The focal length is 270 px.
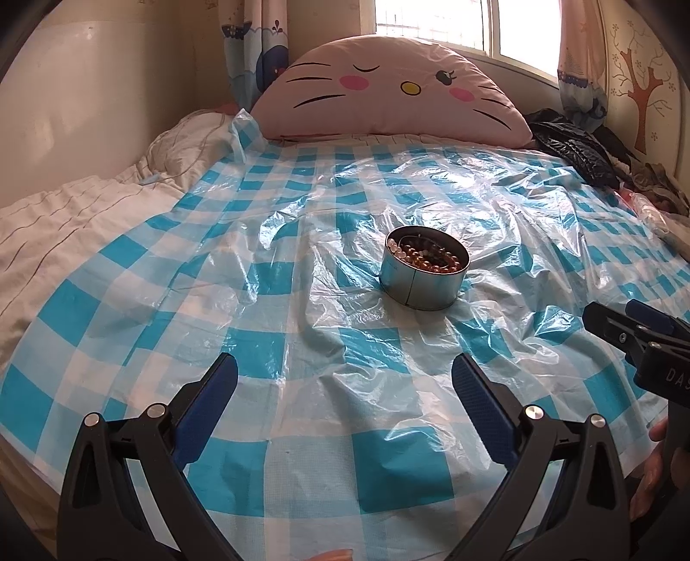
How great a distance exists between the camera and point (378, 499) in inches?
4.57

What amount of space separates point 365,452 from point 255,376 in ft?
0.342

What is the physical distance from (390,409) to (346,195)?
419mm

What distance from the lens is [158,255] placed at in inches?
10.65

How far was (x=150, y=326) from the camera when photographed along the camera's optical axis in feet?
0.646

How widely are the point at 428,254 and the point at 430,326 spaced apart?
10.7 cm

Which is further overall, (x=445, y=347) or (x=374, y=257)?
(x=374, y=257)

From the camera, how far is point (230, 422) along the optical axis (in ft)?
0.515

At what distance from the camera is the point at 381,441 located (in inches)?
5.60

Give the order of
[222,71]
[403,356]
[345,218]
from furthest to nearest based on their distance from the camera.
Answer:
[222,71], [345,218], [403,356]

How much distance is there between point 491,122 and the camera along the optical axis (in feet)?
2.409

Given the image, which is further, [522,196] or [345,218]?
[522,196]

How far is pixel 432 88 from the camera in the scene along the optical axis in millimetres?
715

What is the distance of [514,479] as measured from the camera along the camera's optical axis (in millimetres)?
39

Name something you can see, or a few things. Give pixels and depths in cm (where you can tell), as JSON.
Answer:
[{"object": "large pink cat-face cushion", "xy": [388, 86], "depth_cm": 72.7}, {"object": "round metal tin", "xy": [421, 290], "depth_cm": 26.1}, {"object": "black jacket", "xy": [578, 151]}, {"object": "blue-and-white checked plastic sheet", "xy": [276, 345], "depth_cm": 22.8}, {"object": "white duvet", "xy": [65, 225]}]

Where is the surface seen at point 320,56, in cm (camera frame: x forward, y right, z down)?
(69.4, -8.1, -80.2)

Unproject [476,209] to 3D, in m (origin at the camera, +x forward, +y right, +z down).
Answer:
(0.422, 0.239, -0.128)

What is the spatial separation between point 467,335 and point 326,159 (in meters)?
0.649
